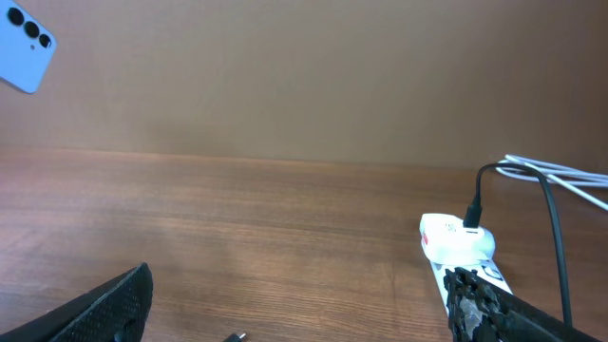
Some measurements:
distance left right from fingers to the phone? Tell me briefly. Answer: 0.259 m left, roughly.
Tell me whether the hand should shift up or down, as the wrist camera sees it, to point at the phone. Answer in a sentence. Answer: It's up.
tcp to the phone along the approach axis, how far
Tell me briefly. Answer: 0.239 m ahead.
